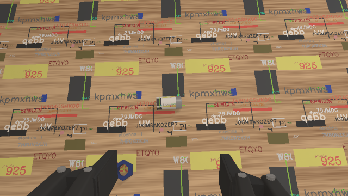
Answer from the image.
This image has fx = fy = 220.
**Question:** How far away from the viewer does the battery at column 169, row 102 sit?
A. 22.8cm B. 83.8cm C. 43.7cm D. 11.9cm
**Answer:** C.

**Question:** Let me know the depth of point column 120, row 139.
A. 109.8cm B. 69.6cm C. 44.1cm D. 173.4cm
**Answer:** C.

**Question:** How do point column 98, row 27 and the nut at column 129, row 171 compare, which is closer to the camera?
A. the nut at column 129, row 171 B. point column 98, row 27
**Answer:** A.

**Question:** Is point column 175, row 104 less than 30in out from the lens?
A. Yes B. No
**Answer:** A.

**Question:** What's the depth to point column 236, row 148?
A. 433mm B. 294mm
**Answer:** A.

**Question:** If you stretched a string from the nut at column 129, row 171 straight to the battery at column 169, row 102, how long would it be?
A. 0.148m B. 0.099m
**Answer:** A.

